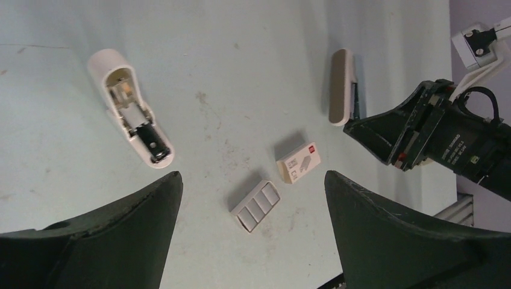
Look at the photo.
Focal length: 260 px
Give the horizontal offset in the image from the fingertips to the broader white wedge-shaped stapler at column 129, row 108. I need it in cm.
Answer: About 9.8 centimetres to the left.
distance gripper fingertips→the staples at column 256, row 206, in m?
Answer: About 0.141 metres from the staples at column 256, row 206.
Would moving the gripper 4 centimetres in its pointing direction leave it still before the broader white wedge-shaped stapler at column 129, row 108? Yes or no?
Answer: yes
